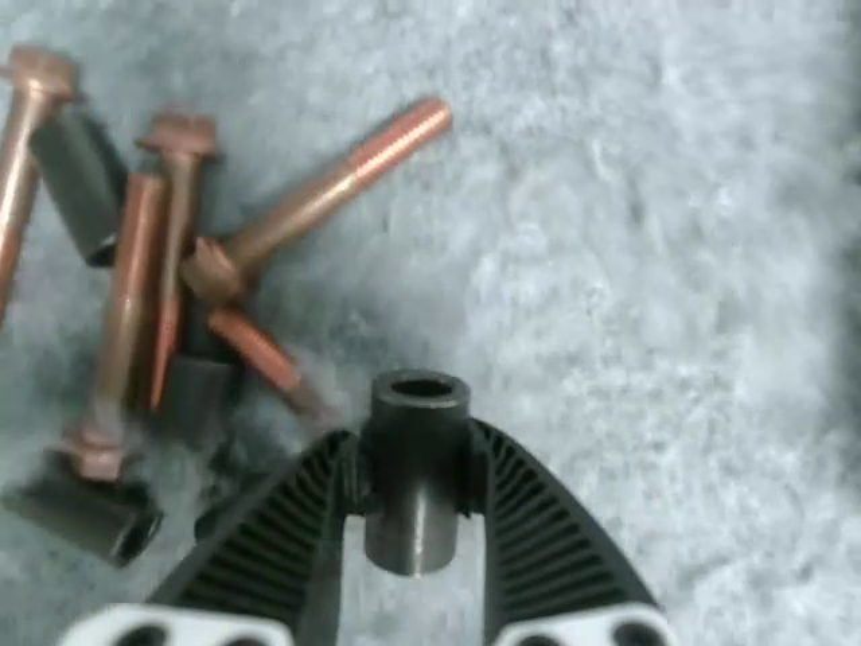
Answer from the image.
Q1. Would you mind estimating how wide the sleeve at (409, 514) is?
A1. I'd estimate 2.0 cm.

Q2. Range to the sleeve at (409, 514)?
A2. I'd estimate 11.5 cm.

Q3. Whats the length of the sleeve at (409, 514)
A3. About 4.0 cm, I think.

